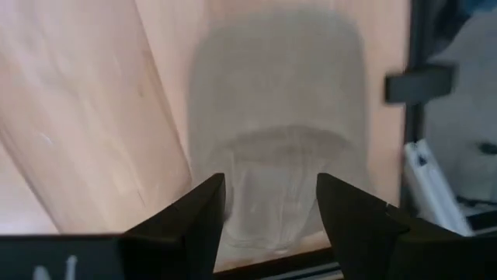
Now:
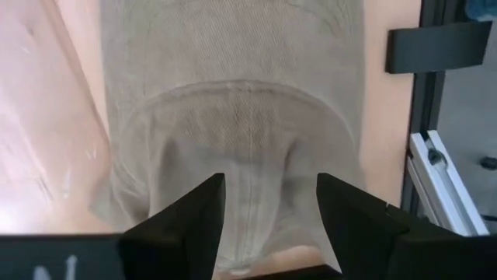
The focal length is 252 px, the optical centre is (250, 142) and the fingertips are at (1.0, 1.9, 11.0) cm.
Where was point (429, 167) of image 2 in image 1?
[418, 168]
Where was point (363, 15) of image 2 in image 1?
[366, 67]
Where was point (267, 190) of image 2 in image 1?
[302, 192]
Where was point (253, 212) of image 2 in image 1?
[294, 208]
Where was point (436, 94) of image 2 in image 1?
[421, 116]
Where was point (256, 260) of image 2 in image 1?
[292, 243]
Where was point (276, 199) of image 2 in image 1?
[308, 198]
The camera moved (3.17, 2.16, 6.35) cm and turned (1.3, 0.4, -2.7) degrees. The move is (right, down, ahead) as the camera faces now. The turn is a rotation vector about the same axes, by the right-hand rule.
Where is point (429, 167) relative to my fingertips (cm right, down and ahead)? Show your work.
Same point in image 1: (418, 168)
Lens distortion: small
With the camera's turn undone = (418, 168) rotated by (-1.3, -0.4, 2.7) degrees = (414, 181)
Disparity in x = 414 - 429 = -15 px
Pixels from centre = 414 - 250 = 164 px
Depth = (focal length * move right - pixels from centre * move ahead) / disparity = (252 * 3.17 - 164 * 6.35) / (-15) = (798.84 - 1041.4) / (-15) = -242.56 / (-15) = 16.2 cm
Right of the camera: about 11.7 cm
Down from the camera: about 1.6 cm
From the fingertips = (right, down, depth) - fingertips = (11.7, 1.6, 16.2) - (1.0, 1.9, 11.0) = (10.7, -0.3, 5.2) cm
Between the fingers? no
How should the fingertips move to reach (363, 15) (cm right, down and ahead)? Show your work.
Same point in image 1: (366, 67)
Lens distortion: small
With the camera's turn undone = (366, 67) rotated by (-1.3, -0.4, 2.7) degrees = (366, 79)
Disparity in y = 79 - 15 = 64 px
Pixels from centre = 79 - 142 = -63 px
Depth = (focal length * move down - pixels from centre * move ahead) / disparity = (252 * 2.16 - (-63) * 6.35) / 64 = (544.32 - (-400.05)) / 64 = 944.37 / 64 = 14.8 cm
Right of the camera = (x - centre x) * depth / focal length = (363 - 250) * 14.8 / 252 = 6.6 cm
Down from the camera = (y - centre y) * depth / focal length = (15 - 142) * 14.8 / 252 = -7.5 cm
From the fingertips = (right, down, depth) - fingertips = (6.6, -7.5, 14.8) - (1.0, 1.9, 11.0) = (5.6, -9.4, 3.8) cm
Between the fingers? no
